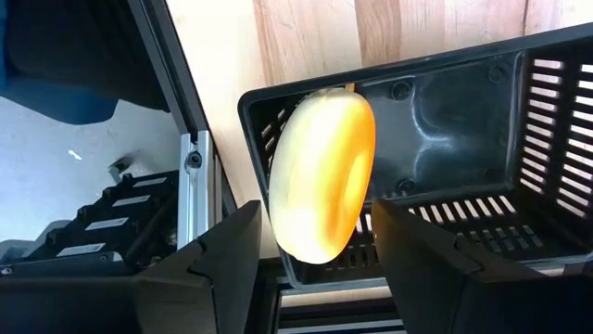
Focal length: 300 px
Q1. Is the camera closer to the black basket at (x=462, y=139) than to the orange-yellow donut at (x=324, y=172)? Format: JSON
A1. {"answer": false}

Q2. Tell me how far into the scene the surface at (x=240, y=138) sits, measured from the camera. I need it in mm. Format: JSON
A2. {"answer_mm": 203}

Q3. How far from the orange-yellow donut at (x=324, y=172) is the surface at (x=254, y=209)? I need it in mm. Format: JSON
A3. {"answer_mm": 41}

